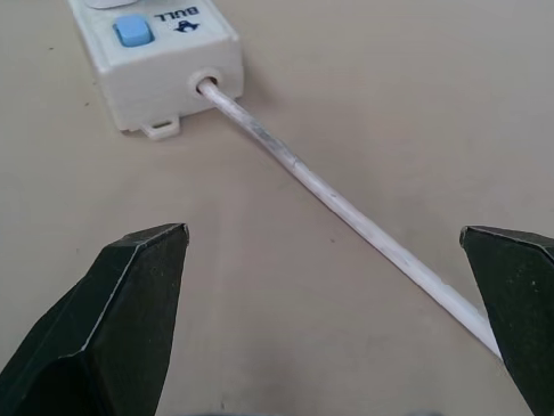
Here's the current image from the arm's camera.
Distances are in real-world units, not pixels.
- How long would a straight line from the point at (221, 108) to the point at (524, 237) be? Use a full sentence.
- Taking depth into account, the point at (221, 108) and the point at (524, 237) are 5.4 inches apart.
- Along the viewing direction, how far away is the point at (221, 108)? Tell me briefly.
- The depth of the point at (221, 108) is 7.5 inches.
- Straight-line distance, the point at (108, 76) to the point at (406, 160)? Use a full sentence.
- Taking depth into account, the point at (108, 76) and the point at (406, 160) are 5.1 inches apart.
